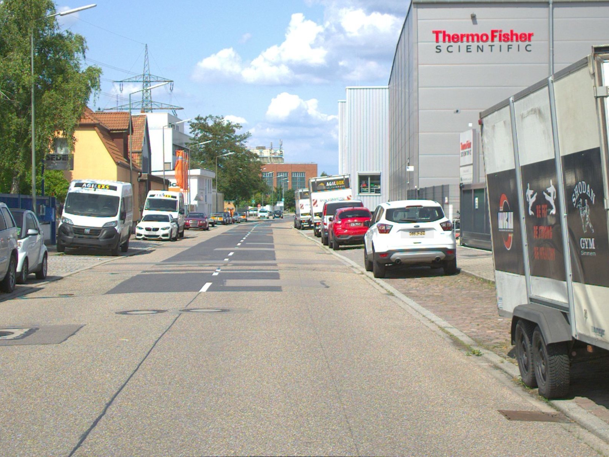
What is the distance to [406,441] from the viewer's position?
29.6ft

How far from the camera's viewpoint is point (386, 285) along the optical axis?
27411 millimetres

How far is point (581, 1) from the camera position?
191 feet

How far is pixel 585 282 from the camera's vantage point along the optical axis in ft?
34.1

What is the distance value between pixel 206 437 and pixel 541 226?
4.35m

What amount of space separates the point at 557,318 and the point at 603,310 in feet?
3.00

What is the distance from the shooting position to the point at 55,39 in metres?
48.6

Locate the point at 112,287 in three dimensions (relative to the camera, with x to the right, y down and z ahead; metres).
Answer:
(-3.85, 1.18, 26.04)

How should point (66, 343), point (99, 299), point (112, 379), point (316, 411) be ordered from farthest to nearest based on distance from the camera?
point (99, 299), point (66, 343), point (112, 379), point (316, 411)

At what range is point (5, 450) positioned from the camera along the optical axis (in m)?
8.45

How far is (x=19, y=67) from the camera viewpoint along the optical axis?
40.6 metres

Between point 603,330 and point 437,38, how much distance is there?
49.9 m

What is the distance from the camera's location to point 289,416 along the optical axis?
988cm

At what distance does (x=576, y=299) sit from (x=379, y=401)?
5.94ft

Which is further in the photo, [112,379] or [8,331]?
[8,331]

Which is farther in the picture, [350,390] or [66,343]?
[66,343]

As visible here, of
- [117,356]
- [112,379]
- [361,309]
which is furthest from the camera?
[361,309]

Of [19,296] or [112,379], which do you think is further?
[19,296]

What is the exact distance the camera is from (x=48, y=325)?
1759 cm

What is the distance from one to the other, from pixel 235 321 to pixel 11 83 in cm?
2486

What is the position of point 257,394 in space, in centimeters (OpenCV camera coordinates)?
(-40, 140, 1103)

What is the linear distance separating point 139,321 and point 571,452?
10082 millimetres

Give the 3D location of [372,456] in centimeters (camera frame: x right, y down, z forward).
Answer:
(43, 144, 833)
